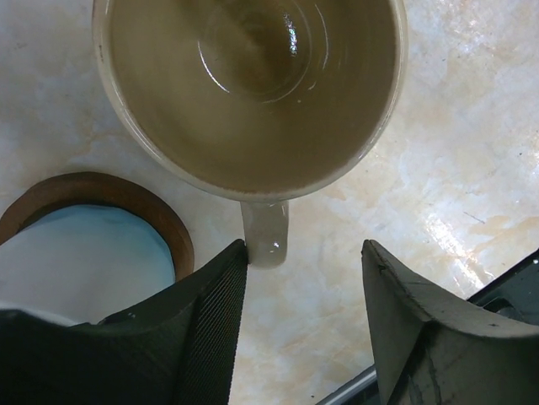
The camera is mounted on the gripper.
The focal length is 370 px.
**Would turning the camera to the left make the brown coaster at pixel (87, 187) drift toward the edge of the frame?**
No

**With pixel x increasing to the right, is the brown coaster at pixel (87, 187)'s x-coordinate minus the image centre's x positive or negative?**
Negative

